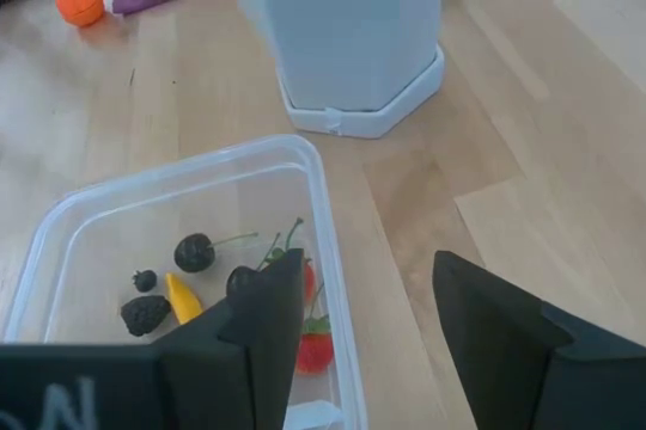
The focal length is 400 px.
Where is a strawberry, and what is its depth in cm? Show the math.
Position in the image: (315, 350)
Opposite edges: (314, 318), (314, 374)
Size in pixels = 374 − 318 = 56 px
Real size ≈ 2.8 cm
Distance = focal length × real size ÷ size in pixels = 400 × 2.8 ÷ 56 = 20.0 cm
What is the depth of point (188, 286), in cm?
25.1
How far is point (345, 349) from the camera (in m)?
0.146
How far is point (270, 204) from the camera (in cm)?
23.8
